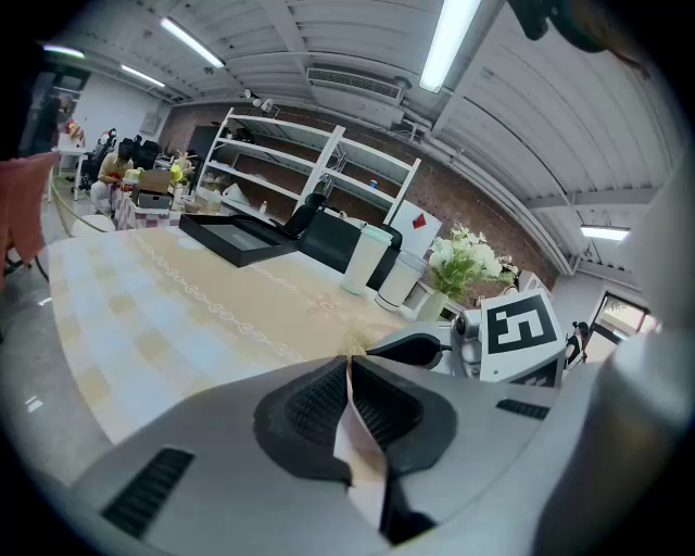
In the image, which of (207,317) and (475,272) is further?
(475,272)

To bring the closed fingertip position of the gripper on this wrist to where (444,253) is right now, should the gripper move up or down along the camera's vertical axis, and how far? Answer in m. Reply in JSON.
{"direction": "up", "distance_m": 0.113}

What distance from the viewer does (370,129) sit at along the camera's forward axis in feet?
6.62

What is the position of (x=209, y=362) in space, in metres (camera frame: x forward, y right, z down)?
(0.118, -0.133, 0.082)

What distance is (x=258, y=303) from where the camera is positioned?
234mm

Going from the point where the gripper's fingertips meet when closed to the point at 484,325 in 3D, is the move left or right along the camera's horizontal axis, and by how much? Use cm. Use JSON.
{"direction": "right", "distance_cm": 11.1}

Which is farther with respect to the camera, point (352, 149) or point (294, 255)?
point (352, 149)

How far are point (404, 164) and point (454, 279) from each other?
5.728 ft

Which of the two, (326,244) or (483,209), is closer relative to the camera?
(326,244)

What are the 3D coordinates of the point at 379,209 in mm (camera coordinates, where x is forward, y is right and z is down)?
(2223, 452, -973)

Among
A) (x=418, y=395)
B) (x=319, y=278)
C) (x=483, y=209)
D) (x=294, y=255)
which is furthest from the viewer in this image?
(x=483, y=209)

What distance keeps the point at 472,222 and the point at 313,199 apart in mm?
2385

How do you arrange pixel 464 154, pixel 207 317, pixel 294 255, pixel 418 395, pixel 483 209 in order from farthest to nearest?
pixel 483 209 > pixel 464 154 > pixel 294 255 > pixel 207 317 > pixel 418 395

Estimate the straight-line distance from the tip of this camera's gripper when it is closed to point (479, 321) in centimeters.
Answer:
11.5

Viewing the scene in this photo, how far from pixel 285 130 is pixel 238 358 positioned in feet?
9.32

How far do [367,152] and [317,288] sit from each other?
6.351ft

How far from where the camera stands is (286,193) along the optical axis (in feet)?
5.93

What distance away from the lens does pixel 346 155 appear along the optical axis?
79.10 inches

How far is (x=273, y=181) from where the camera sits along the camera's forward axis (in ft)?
7.55

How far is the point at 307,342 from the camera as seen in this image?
0.21 m

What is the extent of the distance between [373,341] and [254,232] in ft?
1.55

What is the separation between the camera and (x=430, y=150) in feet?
5.90

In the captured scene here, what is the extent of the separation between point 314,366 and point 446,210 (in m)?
2.76

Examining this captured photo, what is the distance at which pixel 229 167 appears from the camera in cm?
179.9

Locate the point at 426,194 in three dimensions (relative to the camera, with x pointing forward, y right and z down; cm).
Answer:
(214.8, 115.8, -121.7)

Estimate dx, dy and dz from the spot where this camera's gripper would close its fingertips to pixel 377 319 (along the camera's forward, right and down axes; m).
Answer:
(0.275, 0.063, 0.050)

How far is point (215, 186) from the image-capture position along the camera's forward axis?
1.96m
